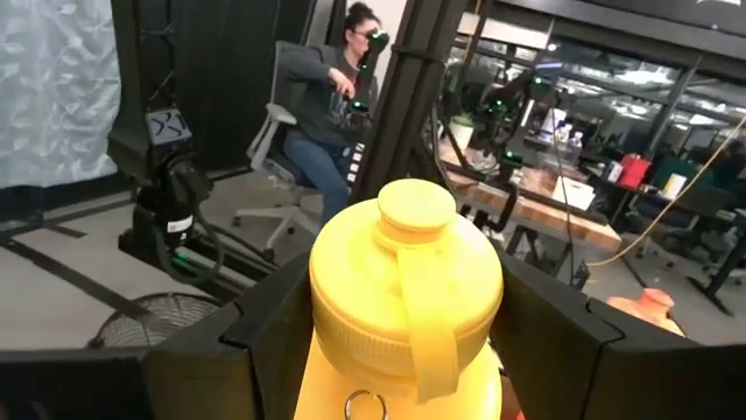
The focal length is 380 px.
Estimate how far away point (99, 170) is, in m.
2.050
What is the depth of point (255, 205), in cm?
267.8
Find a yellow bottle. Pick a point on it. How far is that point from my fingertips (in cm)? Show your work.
Where the fingertips would meet: pixel (408, 272), depth ≈ 10.9 cm
Yellow bottle: pixel (405, 270), depth ≈ 8.1 cm
Forward = object depth - fingertip depth = 8.1 - 10.9 = -2.8 cm
Right of the fingertips ≈ -0.4 cm
Down from the fingertips ≈ -0.5 cm
Distance = √(forward² + right² + down²) = √((-2.8)² + (-0.4)² + (-0.5)²) = 2.9 cm
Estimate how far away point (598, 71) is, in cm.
375.6
